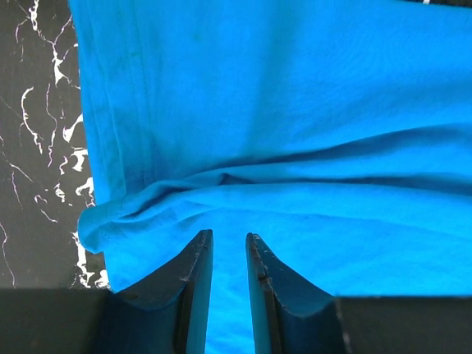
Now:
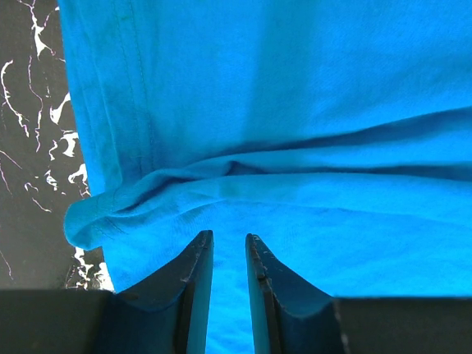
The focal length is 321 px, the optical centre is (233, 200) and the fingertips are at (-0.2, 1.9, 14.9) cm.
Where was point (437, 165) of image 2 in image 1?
[399, 176]
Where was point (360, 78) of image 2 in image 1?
[331, 104]
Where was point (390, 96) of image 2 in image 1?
[355, 118]
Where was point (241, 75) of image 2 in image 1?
[231, 101]
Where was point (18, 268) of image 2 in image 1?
[22, 277]
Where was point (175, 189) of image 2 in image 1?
[174, 197]
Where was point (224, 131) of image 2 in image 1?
[217, 148]
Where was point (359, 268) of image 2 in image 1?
[339, 270]
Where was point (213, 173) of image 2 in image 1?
[208, 183]
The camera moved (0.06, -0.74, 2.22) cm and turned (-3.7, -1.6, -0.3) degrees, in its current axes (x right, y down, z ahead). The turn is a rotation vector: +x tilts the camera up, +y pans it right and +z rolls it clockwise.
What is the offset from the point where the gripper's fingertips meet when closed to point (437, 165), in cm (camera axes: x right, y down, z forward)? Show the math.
Match in image 1: (399, 176)
Lens distortion: small
Without the rotation = (399, 176) rotated by (3.7, 1.6, 0.3) degrees = (412, 155)
Disparity in x = 412 - 437 = -25 px
Pixels from centre = 412 - 233 = 179 px
Depth = (focal length * move right - pixels from centre * move ahead) / disparity = (321 * 0.06 - 179 * 2.22) / (-25) = (19.26 - 397.38) / (-25) = -378.12 / (-25) = 15.1 cm
Right of the camera = (x - centre x) * depth / focal length = (437 - 233) * 15.1 / 321 = 9.6 cm
Down from the camera = (y - centre y) * depth / focal length = (165 - 200) * 15.1 / 321 = -1.6 cm
From the fingertips = (right, down, depth) - fingertips = (9.6, -1.6, 15.1) - (-0.2, 1.9, 14.9) = (9.8, -3.5, 0.2) cm
Between the fingers? no
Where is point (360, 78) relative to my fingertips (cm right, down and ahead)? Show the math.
Match in image 1: (331, 104)
Lens distortion: small
Without the rotation = (331, 104) rotated by (3.7, 1.6, 0.3) degrees = (344, 80)
Disparity in x = 344 - 360 = -16 px
Pixels from centre = 344 - 233 = 111 px
Depth = (focal length * move right - pixels from centre * move ahead) / disparity = (321 * 0.06 - 111 * 2.22) / (-16) = (19.26 - 246.42) / (-16) = -227.16 / (-16) = 14.2 cm
Right of the camera = (x - centre x) * depth / focal length = (360 - 233) * 14.2 / 321 = 5.6 cm
Down from the camera = (y - centre y) * depth / focal length = (78 - 200) * 14.2 / 321 = -5.4 cm
From the fingertips = (right, down, depth) - fingertips = (5.6, -5.4, 14.2) - (-0.2, 1.9, 14.9) = (5.8, -7.3, -0.7) cm
Between the fingers? no
